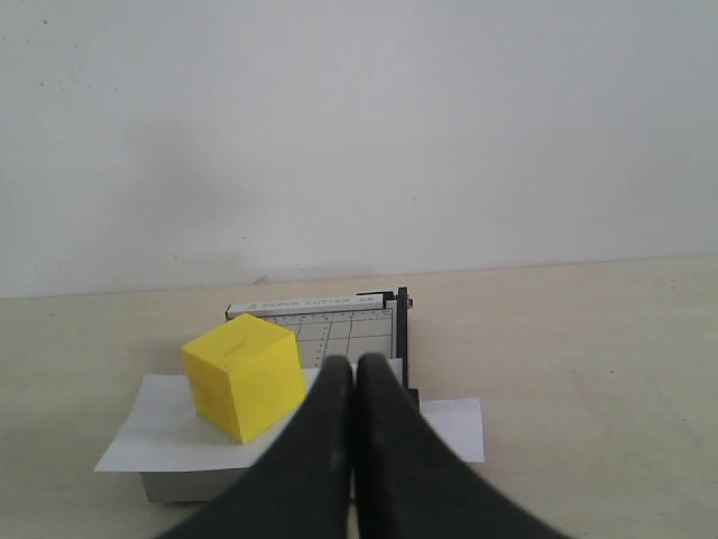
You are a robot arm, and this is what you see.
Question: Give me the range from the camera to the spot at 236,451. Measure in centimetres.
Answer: 38.4 centimetres.

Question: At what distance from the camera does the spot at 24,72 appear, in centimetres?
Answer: 63.7 centimetres.

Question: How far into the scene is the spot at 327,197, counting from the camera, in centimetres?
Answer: 66.4 centimetres.

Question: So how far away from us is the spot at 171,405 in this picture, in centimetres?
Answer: 43.7 centimetres.

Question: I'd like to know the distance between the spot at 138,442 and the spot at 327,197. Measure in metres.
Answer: 0.353 metres.

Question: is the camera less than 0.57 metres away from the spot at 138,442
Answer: Yes.

